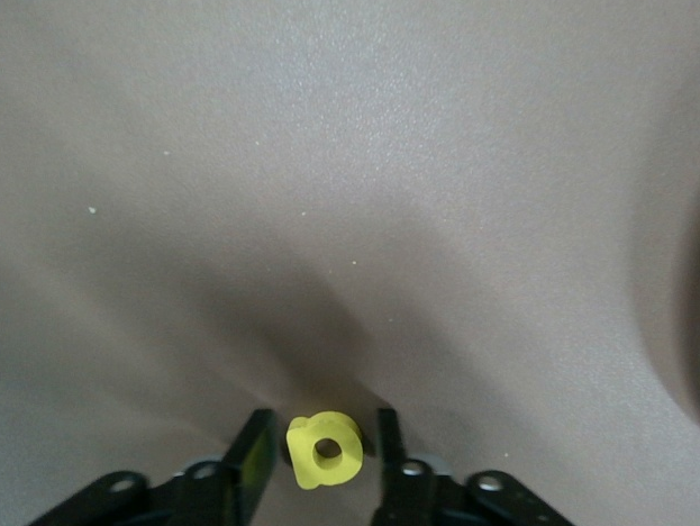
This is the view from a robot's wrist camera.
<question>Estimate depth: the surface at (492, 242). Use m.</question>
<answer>From the lens, the surface at (492, 242) is about 0.145 m away.</answer>
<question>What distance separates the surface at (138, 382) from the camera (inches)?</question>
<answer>The range from the camera to the surface at (138, 382) is 5.9 in.</answer>
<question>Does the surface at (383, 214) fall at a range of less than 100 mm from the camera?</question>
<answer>no</answer>
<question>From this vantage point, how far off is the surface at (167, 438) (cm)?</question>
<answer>In camera coordinates, the surface at (167, 438) has a depth of 15.4 cm.</answer>
